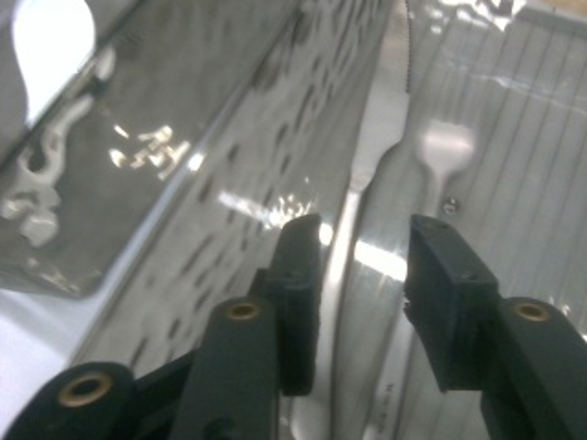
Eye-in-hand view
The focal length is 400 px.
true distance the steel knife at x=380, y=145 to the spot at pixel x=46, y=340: 17.7 cm
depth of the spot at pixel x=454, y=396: 15.5 cm
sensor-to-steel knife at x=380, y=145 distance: 19.0 cm
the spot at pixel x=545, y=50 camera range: 19.5 cm
